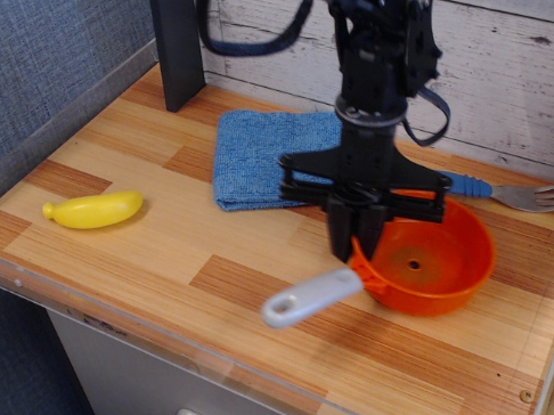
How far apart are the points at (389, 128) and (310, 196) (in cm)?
7.7
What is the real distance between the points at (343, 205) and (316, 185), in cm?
2.5
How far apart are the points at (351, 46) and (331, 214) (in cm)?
10.6
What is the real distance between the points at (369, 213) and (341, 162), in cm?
3.7
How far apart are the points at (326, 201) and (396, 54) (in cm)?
10.1
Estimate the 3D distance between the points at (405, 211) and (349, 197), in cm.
3.5
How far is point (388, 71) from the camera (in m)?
0.35
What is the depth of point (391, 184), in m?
0.40
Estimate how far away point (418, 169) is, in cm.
41.3
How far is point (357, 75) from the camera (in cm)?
36.4
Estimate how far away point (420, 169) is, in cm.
41.4
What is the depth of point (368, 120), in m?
0.37
